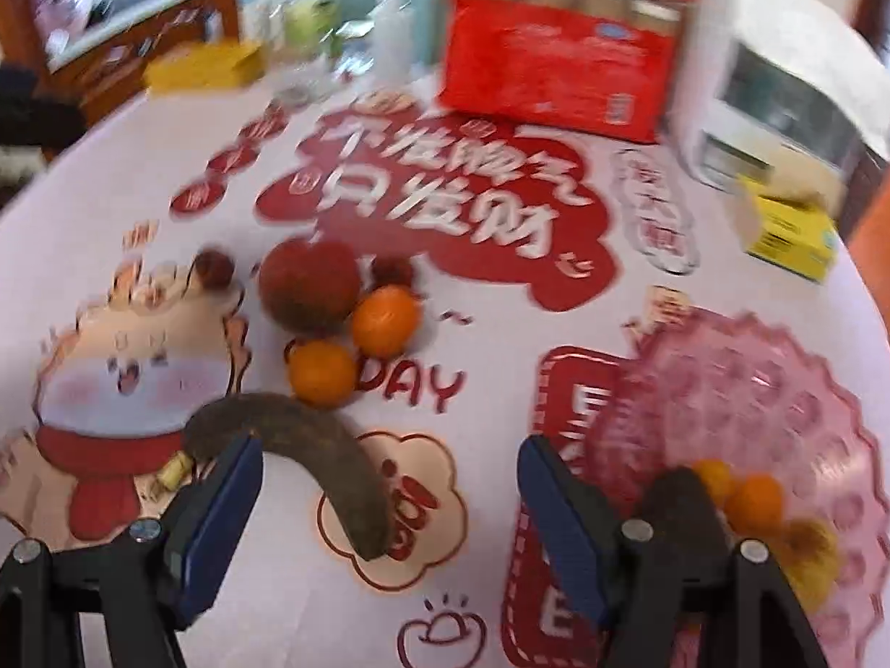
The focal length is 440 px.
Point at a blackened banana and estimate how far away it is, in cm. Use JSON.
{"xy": [308, 447], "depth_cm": 21.8}
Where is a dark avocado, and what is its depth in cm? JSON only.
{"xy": [680, 495], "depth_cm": 16.1}
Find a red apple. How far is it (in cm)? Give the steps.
Position in the image: (308, 285)
Edge pixels: (257, 280), (360, 294)
Size in pixels = √((360 - 257)² + (294 - 280)²) = 104 px
True size ≈ 6.3 cm
Depth = focal length · true size / size in pixels = 440 · 6.3 / 104 = 26.7 cm
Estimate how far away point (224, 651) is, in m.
0.170
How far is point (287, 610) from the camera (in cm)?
18.8
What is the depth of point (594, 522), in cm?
7.5
